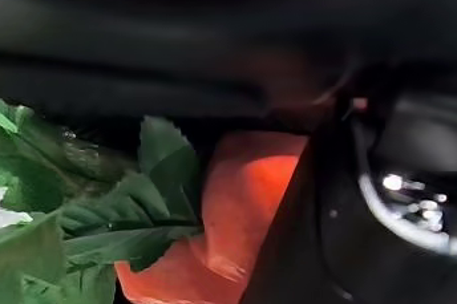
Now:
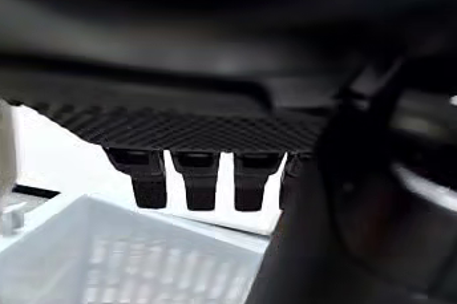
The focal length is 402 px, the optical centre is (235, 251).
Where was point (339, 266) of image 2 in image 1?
on the gripper
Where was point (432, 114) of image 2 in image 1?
on the gripper
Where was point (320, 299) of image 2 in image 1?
on the gripper
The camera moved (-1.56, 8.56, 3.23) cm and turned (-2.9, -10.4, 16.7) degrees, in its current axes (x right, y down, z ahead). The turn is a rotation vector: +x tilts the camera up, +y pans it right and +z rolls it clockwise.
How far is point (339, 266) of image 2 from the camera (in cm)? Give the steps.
In image 1: it moves with the camera, so can't triangulate
Depth by eye ≈ 6.1 cm
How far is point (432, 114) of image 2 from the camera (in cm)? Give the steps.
In image 1: it moves with the camera, so can't triangulate
Depth by eye ≈ 5.5 cm
